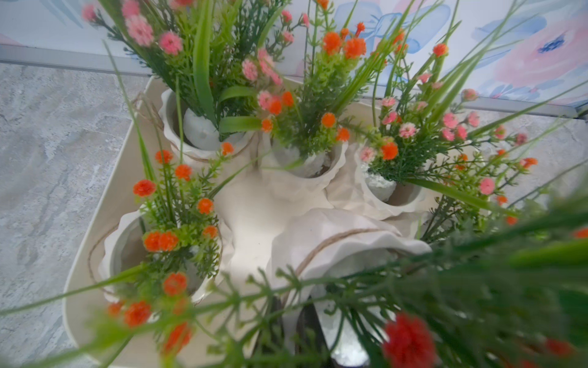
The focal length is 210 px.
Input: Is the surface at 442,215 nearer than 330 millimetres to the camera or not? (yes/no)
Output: yes
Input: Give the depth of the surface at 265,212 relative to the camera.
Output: 256 millimetres
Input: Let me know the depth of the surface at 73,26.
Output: 248 millimetres
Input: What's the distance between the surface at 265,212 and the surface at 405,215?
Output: 156 millimetres
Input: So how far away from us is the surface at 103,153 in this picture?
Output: 243 millimetres
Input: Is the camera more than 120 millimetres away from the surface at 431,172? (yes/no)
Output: yes
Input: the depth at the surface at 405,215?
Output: 211 millimetres
